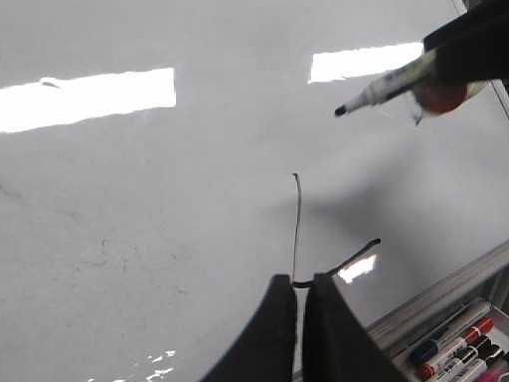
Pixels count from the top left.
How far is the board @ (134,210) beyond where the jaws currently end, along the gripper axis? Reply in plain English.
Still 14.2 cm.

Is the gripper's aim off the board @ (134,210) by no more than 5 cm? Yes or no?
no

